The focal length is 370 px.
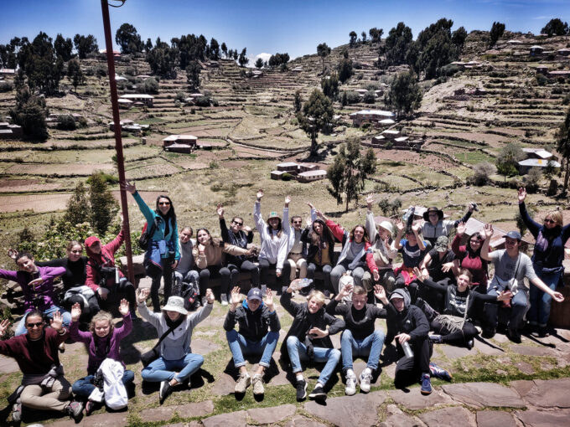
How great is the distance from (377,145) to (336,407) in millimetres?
55721

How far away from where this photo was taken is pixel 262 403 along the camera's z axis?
448cm

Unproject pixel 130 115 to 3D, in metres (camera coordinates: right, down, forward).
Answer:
(-28.66, -18.10, 69.31)

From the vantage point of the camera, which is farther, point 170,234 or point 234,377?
point 170,234

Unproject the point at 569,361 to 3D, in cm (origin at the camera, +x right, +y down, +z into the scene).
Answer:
(395, 205, 519)

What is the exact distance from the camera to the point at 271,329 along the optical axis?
5242mm

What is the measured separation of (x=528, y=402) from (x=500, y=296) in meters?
1.67

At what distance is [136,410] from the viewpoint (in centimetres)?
434

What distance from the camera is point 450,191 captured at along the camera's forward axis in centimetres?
3650

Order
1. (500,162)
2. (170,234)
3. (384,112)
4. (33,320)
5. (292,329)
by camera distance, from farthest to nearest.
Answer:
(384,112) > (500,162) > (170,234) > (292,329) > (33,320)

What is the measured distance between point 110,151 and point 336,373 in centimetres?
5620

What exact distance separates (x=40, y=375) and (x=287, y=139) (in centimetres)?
6141

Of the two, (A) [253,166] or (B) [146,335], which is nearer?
(B) [146,335]

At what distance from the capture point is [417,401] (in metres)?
4.45

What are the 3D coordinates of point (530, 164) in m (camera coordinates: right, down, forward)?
(25.45, -5.09, 38.81)

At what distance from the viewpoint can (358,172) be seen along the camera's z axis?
3762cm

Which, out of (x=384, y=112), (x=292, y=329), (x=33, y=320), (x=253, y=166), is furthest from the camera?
(x=384, y=112)

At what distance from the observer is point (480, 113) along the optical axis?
60.1 m

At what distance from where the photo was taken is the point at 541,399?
4359 millimetres

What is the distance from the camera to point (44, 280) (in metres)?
5.56

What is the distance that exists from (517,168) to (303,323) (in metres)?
43.2

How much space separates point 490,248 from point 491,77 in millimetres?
82056

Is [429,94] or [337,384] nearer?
[337,384]
